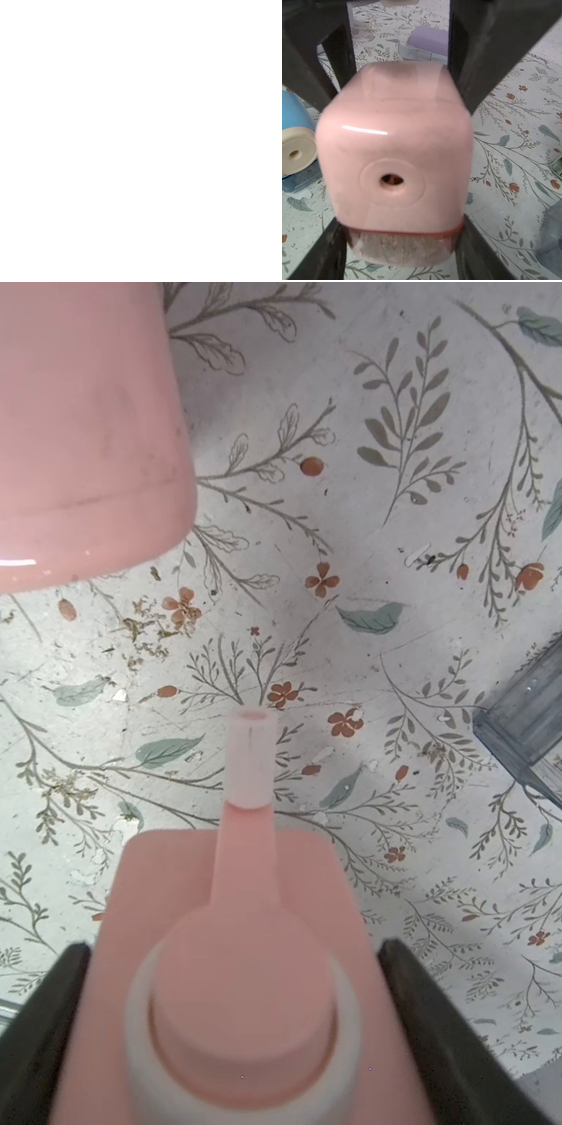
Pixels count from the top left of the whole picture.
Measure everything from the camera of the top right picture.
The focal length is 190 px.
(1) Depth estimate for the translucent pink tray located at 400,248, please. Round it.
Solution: 8 cm
